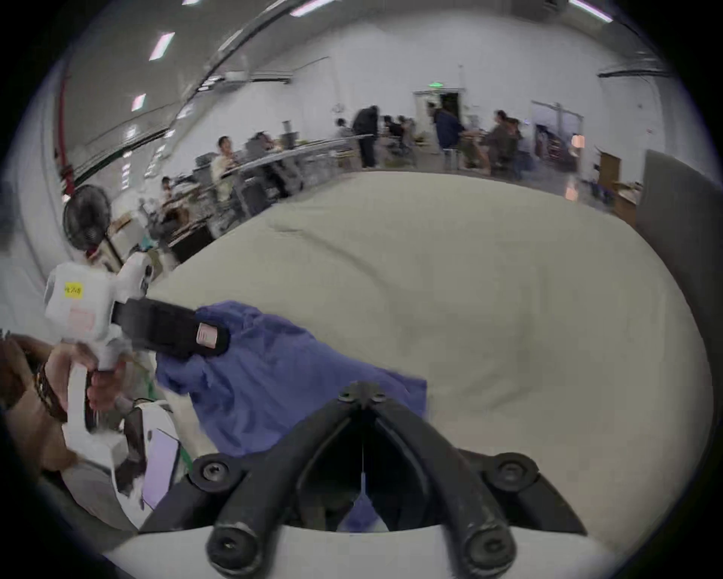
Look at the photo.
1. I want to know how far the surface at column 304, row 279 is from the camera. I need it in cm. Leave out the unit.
43.1
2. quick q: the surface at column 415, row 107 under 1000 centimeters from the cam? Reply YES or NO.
YES
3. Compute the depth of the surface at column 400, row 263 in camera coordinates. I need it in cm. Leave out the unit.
42.8
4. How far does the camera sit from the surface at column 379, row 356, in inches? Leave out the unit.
10.8
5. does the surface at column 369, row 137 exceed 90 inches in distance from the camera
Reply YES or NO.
YES
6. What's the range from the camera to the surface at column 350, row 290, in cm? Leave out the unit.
38.6
